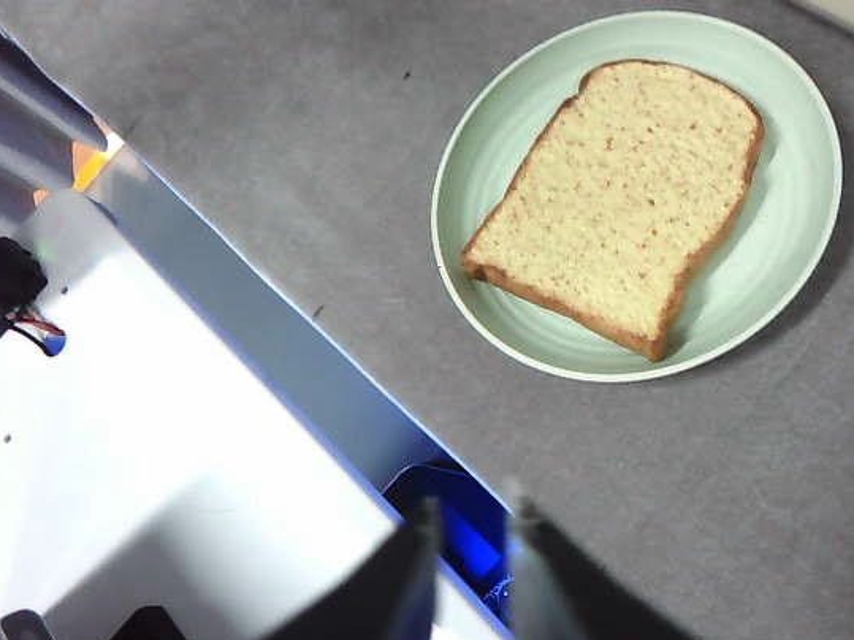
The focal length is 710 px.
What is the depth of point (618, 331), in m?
0.341
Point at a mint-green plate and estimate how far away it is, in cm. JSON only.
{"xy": [775, 244], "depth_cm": 34.4}
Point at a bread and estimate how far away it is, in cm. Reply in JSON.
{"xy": [631, 186], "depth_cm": 36.1}
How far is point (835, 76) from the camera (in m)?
0.361
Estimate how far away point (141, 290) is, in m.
0.467
